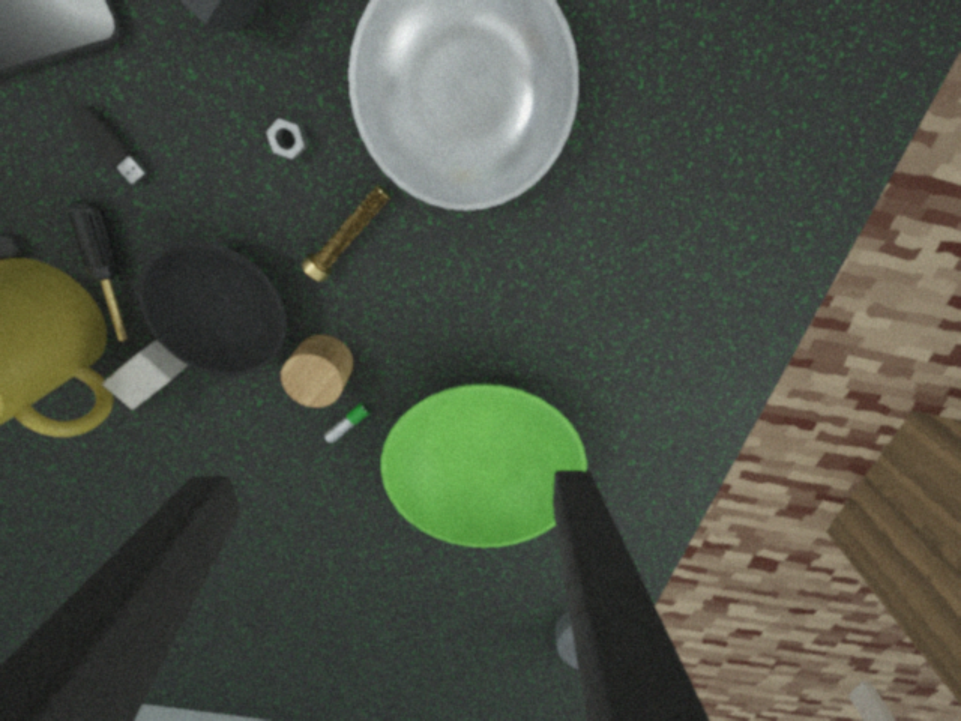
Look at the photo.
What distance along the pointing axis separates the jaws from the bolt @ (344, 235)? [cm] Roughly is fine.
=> About 25 centimetres.
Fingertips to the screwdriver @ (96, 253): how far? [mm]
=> About 341 millimetres.
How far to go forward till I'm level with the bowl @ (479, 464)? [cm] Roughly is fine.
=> About 26 centimetres.
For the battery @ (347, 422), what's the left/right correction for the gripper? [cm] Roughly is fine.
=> Left by 9 centimetres.
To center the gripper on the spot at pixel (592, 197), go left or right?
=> Right.
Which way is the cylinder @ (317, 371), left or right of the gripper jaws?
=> Left.
